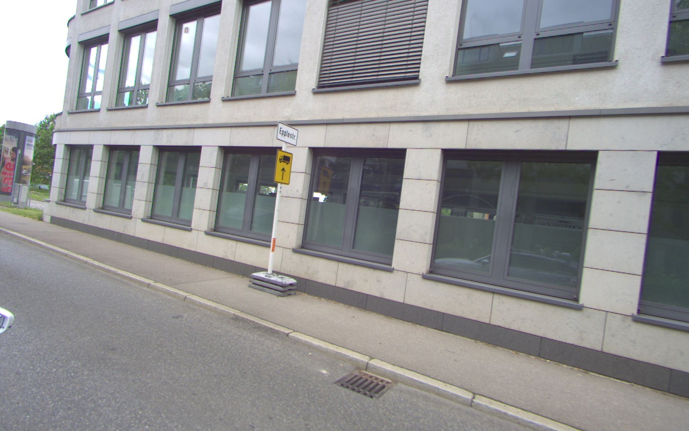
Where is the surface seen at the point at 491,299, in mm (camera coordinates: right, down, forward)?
(2141, 1060, 5234)

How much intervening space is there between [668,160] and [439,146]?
2878 mm

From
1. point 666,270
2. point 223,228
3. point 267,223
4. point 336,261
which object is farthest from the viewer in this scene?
point 223,228

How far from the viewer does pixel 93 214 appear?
11.2 meters

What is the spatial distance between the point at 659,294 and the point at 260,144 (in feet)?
23.4

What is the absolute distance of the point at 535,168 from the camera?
6941mm

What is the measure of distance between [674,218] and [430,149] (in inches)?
210

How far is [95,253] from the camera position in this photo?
8.18 meters

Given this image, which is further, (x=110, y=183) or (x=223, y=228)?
(x=110, y=183)

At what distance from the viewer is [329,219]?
23.0 feet

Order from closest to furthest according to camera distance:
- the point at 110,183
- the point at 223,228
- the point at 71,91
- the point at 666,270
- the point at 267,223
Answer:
the point at 666,270 → the point at 267,223 → the point at 223,228 → the point at 110,183 → the point at 71,91

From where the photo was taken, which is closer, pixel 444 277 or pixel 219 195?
pixel 444 277

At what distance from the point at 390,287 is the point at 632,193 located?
3.55 metres

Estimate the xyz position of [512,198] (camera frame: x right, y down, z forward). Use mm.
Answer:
(2501, -394, 5328)

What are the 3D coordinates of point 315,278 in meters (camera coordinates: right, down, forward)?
(-0.59, 0.98, 6.78)

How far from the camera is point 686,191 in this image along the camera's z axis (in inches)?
275

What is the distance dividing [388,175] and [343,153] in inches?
139

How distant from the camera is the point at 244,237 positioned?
312 inches

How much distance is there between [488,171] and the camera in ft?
25.8

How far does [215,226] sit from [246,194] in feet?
3.50

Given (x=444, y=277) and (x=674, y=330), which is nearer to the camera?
(x=674, y=330)

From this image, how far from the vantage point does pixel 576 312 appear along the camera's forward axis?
15.3ft

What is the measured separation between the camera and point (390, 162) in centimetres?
855
